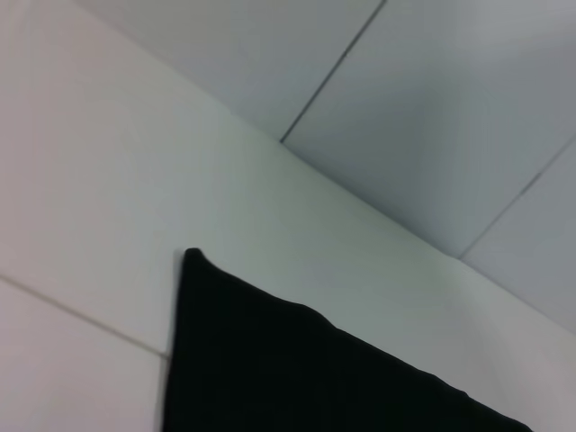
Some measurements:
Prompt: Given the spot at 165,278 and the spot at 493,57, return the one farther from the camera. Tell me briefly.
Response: The spot at 493,57 is the more distant one.

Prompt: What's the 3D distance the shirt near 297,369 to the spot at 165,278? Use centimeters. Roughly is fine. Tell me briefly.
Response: Best guess: 11 cm.

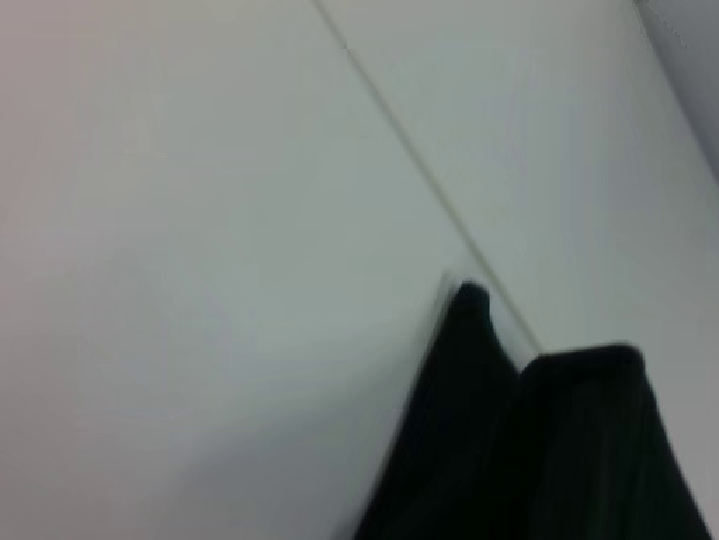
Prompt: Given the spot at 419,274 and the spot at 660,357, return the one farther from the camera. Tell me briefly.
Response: The spot at 660,357 is the more distant one.

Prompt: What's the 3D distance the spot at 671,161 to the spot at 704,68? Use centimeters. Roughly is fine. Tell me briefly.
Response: Best guess: 16 cm.

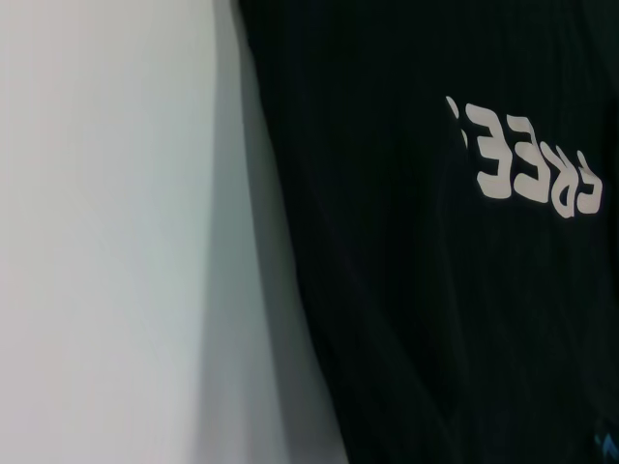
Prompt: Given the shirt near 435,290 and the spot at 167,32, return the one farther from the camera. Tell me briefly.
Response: The shirt near 435,290 is the more distant one.

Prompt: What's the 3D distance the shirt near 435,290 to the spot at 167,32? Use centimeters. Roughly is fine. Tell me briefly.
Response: Best guess: 14 cm.

